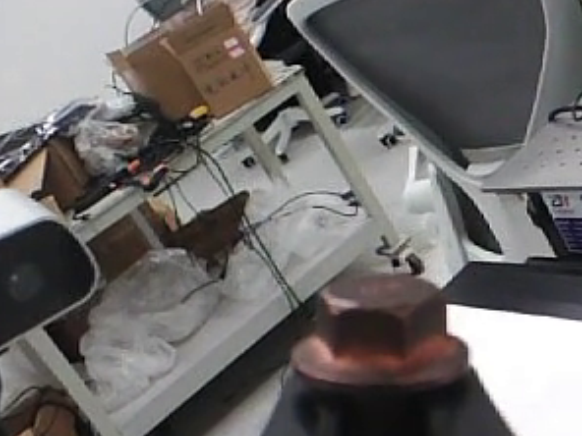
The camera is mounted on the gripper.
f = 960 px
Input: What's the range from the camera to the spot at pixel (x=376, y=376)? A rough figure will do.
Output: 0.1 metres.
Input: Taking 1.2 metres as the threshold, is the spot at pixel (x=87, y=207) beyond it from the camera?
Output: Yes.
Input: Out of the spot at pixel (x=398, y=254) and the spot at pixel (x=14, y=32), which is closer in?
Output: The spot at pixel (x=398, y=254).
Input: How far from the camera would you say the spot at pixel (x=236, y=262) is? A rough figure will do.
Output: 2.9 metres.
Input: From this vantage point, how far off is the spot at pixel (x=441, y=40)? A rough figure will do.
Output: 1.3 metres.
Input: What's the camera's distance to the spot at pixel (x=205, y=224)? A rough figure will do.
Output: 2.9 metres.
